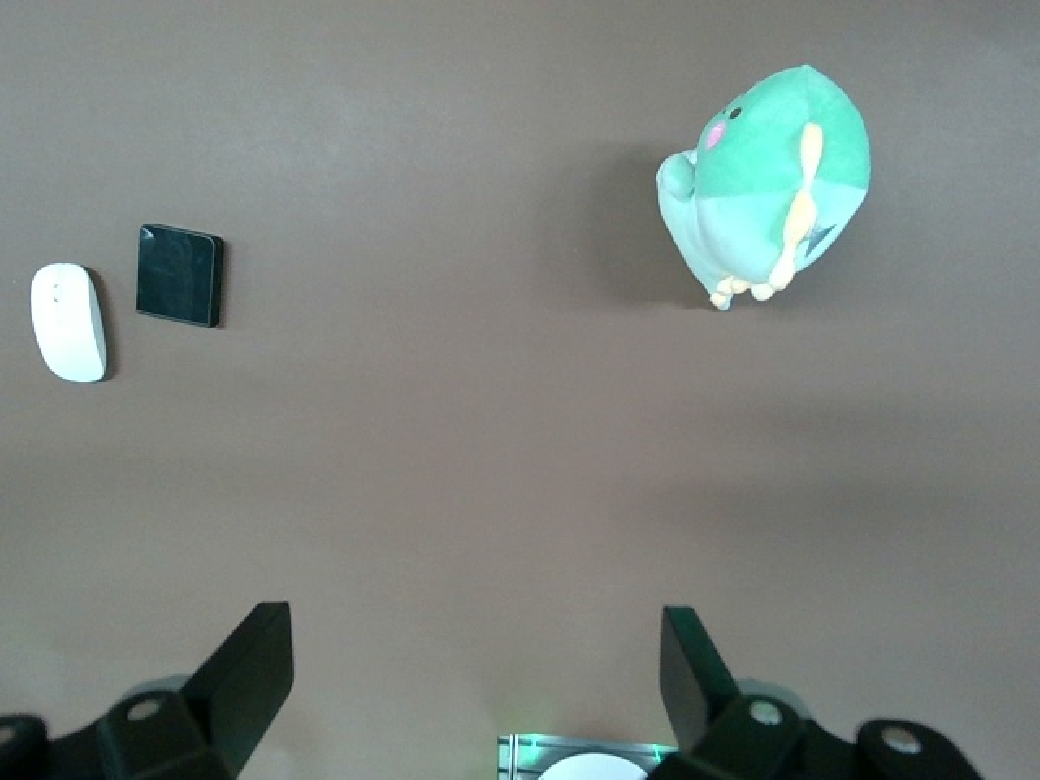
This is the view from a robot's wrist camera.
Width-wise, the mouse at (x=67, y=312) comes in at 64 mm.
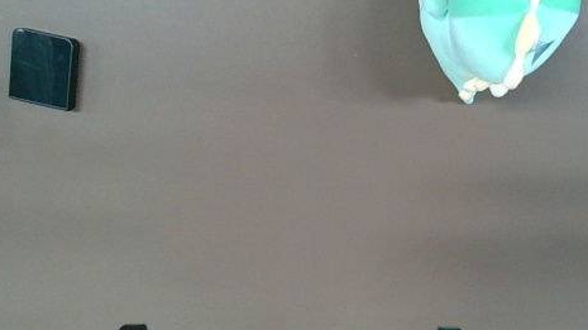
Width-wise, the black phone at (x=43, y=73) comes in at 78 mm.
